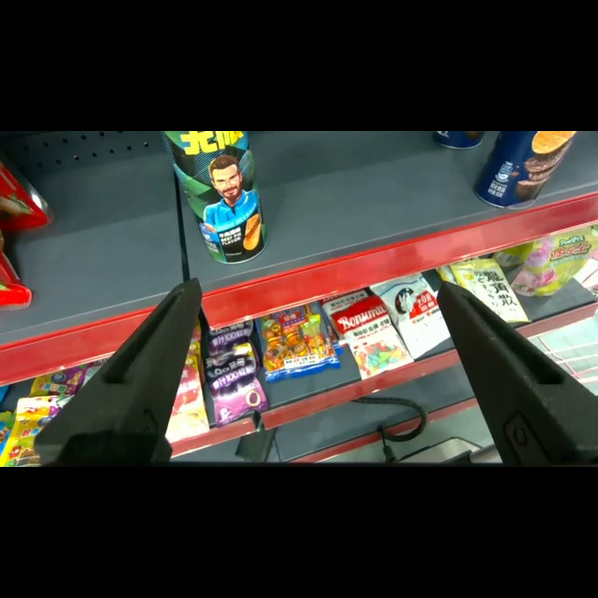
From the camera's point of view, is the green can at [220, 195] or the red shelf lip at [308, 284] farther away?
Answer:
the red shelf lip
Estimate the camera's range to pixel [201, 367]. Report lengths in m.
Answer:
0.659 m
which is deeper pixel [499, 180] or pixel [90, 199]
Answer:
pixel [90, 199]
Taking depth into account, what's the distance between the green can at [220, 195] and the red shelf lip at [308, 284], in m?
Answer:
0.118 m
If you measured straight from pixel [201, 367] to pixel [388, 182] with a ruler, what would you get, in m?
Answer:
0.513 m
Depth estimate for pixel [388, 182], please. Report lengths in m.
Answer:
0.378 m
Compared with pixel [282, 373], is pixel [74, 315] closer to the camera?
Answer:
yes
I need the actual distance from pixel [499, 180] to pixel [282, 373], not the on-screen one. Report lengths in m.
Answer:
0.483 m
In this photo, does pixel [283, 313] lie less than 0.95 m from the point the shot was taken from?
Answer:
yes
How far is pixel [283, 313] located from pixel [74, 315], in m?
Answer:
0.458 m
